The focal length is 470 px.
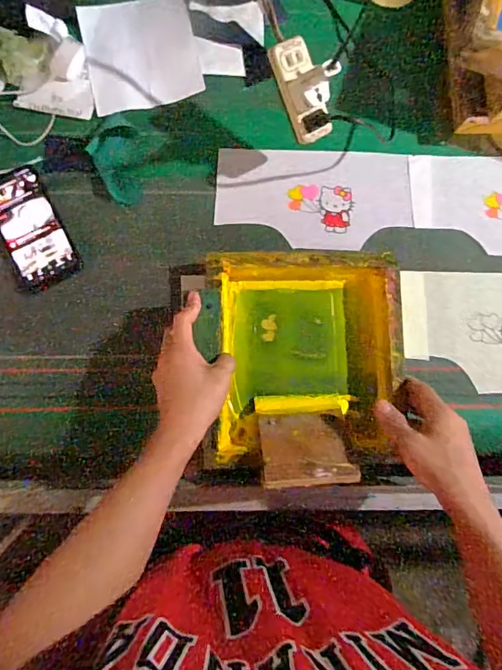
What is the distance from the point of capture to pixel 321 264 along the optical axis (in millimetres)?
559

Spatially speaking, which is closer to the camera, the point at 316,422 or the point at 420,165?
the point at 316,422

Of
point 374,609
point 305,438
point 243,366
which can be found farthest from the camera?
point 243,366

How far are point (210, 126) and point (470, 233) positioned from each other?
371 mm

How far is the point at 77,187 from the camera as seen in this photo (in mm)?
596

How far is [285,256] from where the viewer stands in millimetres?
557

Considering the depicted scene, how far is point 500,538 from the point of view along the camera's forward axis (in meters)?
0.431

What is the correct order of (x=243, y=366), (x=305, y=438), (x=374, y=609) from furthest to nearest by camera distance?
(x=243, y=366), (x=305, y=438), (x=374, y=609)

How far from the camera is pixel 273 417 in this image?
0.553 m

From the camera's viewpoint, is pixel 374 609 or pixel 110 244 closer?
pixel 374 609

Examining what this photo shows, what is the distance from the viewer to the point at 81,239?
1.933 ft

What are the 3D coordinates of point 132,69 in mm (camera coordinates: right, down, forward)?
(-163, -366, 619)

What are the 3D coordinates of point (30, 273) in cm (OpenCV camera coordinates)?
(-27.6, -7.8, 57.9)

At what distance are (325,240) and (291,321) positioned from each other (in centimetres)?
11.5

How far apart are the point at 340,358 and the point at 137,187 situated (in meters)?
0.346

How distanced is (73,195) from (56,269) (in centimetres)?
10.0

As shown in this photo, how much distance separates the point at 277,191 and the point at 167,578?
0.462 m

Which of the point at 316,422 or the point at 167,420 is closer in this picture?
the point at 167,420

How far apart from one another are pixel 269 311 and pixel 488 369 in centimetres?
28.5

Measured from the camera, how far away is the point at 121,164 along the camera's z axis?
1.988ft

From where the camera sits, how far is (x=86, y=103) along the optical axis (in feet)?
2.009

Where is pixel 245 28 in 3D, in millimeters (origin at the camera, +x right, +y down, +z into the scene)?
(-8, -425, 620)

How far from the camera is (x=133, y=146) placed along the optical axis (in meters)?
0.611
